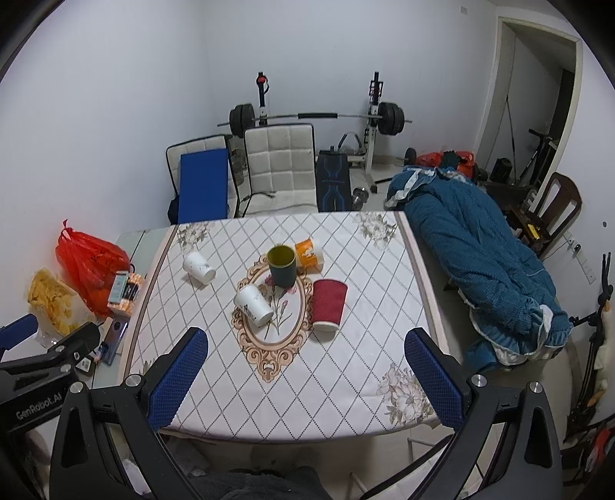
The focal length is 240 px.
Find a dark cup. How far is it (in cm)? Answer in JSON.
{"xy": [283, 266], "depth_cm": 55.5}
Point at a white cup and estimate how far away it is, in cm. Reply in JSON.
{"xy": [254, 306], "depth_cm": 54.3}
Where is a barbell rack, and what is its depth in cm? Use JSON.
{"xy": [315, 115], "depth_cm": 172.8}
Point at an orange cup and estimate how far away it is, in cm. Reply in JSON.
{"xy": [309, 252], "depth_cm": 62.8}
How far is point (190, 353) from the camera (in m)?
0.092
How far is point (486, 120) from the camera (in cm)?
179.8
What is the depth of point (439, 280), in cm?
143.6
